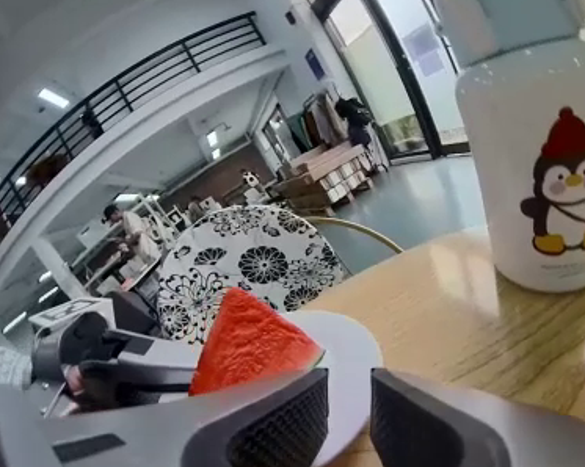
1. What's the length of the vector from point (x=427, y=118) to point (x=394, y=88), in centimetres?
62
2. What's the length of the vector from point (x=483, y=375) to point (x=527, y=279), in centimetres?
6
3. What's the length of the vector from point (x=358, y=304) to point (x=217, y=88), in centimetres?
456
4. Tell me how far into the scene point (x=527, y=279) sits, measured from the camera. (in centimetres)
9
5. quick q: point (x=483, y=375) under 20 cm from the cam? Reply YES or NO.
YES
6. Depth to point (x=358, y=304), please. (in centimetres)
18
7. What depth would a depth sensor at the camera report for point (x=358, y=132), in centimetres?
287
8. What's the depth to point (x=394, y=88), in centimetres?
264
